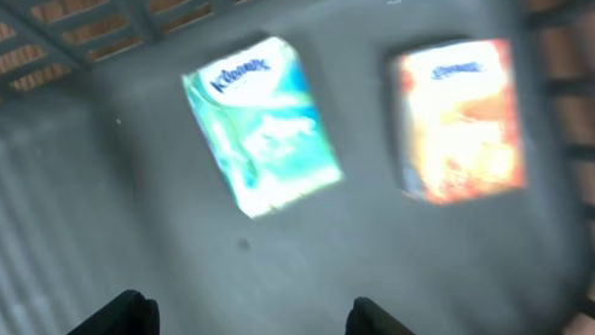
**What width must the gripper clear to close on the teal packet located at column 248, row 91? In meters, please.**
0.053 meters.

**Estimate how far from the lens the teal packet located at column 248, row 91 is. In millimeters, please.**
183 millimeters.

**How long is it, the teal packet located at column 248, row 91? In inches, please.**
2.9 inches.

